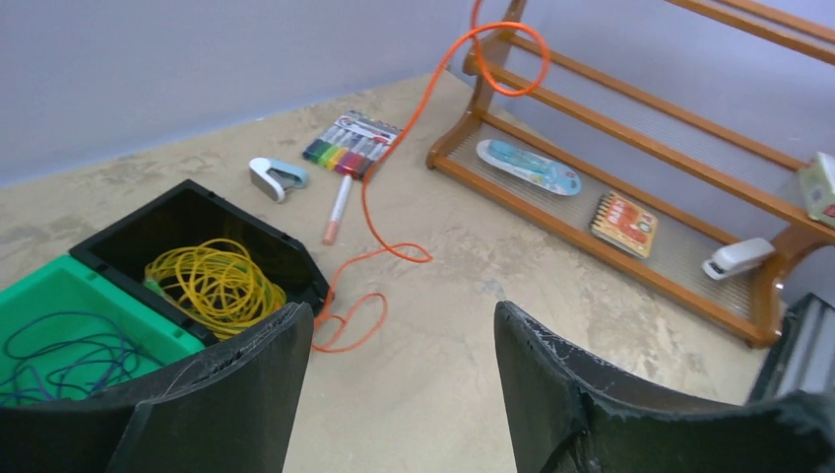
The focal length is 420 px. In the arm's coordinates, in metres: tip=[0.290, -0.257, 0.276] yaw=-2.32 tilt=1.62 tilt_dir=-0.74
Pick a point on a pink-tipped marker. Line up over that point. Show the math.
Pink-tipped marker: at (340, 202)
Where the gripper would land: below the image
Gap right in the image: about -0.055 m
Gap up in the image: about 0.327 m
Image right, in the arm's axes = (cos(yaw), sin(yaw)) = (cos(-2.32), sin(-2.32)) = (-0.681, -0.732)
Image up, in the arm's axes = (-sin(yaw), cos(yaw)) = (0.732, -0.681)
Move = gap right * image right + gap up * image up = -0.055 * (-0.681, -0.732) + 0.327 * (0.732, -0.681) = (0.277, -0.182) m
Goal = tip + move = (0.290, -0.257) + (0.277, -0.182) = (0.567, -0.439) m
Length of the move = sqrt(0.277^2 + (-0.182)^2) = 0.331 m
Lined up already (within 0.02 m)? 0.331 >= 0.02, so no
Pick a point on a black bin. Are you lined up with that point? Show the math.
Black bin: at (186, 217)
Where the gripper would land: below the image
Gap right in the image: about -0.198 m
Gap up in the image: about 0.230 m
Image right, in the arm's axes = (cos(yaw), sin(yaw)) = (cos(-2.32), sin(-2.32)) = (-0.681, -0.732)
Image up, in the arm's axes = (-sin(yaw), cos(yaw)) = (0.732, -0.681)
Move = gap right * image right + gap up * image up = -0.198 * (-0.681, -0.732) + 0.230 * (0.732, -0.681) = (0.303, -0.012) m
Goal = tip + move = (0.290, -0.257) + (0.303, -0.012) = (0.593, -0.269) m
Length of the move = sqrt(0.303^2 + (-0.012)^2) = 0.303 m
Lined up (within 0.02 m)? 0.303 >= 0.02, so no
